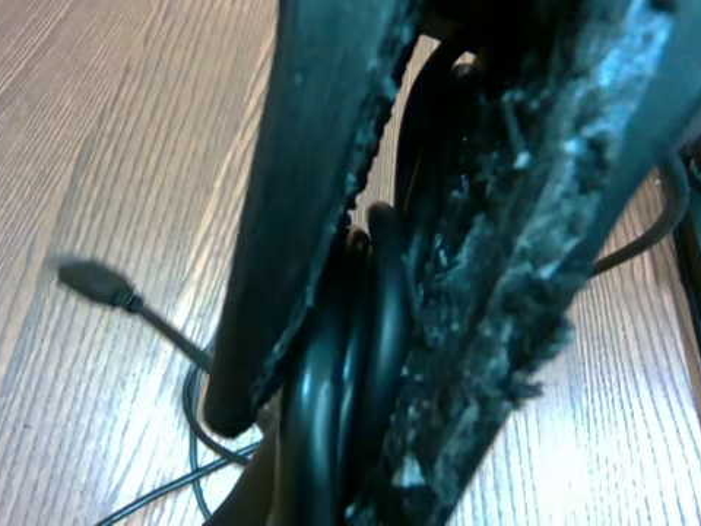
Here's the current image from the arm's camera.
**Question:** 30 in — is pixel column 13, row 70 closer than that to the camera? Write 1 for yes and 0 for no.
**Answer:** 1

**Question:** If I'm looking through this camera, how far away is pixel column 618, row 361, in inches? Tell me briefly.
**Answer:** The estimated depth of pixel column 618, row 361 from the camera is 13.0 in.

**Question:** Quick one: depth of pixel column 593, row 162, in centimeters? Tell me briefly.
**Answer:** Pixel column 593, row 162 appears at a camera distance of 3.4 cm.

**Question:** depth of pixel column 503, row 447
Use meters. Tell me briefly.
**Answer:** In this image, the depth of pixel column 503, row 447 is roughly 0.298 m.

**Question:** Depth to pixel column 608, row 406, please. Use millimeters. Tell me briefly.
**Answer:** In this image, the depth of pixel column 608, row 406 is roughly 315 mm.

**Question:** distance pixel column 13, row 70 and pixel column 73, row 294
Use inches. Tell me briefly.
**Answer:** Pixel column 13, row 70 and pixel column 73, row 294 are 9.8 in apart.

